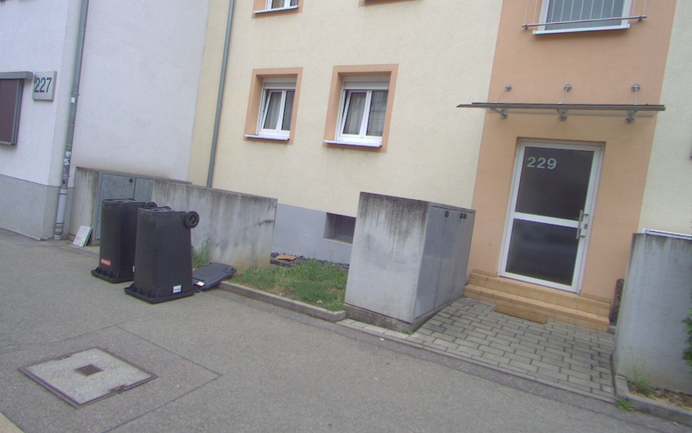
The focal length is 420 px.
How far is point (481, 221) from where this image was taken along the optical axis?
21.6 ft

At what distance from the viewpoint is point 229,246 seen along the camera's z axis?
6000 millimetres

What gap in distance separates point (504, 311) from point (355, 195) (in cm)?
327

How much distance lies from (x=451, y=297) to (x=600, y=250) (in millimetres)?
2187

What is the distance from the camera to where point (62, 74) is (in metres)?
7.37

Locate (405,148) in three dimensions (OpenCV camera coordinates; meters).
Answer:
(1.03, -1.13, 7.22)

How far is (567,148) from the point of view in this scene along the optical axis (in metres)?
6.15

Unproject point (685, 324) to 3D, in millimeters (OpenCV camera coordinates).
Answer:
(2775, 849, 3467)

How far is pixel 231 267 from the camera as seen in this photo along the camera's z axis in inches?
236

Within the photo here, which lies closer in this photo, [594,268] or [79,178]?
[594,268]

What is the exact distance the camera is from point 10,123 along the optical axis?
26.4ft

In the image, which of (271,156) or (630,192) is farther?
(271,156)

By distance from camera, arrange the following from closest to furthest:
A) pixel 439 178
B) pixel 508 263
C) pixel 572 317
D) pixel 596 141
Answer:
pixel 572 317
pixel 596 141
pixel 508 263
pixel 439 178

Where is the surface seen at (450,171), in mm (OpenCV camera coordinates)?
(1712, -707, 6854)

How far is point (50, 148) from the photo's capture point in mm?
7396

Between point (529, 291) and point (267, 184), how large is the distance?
5.36 m

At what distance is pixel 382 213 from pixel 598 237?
10.9 ft

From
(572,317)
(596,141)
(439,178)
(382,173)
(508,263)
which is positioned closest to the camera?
(572,317)

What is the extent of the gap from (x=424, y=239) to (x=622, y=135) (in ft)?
11.3

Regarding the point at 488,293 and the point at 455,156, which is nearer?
the point at 488,293

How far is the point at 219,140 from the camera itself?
9492 millimetres

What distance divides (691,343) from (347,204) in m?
5.35

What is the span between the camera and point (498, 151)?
6.50m
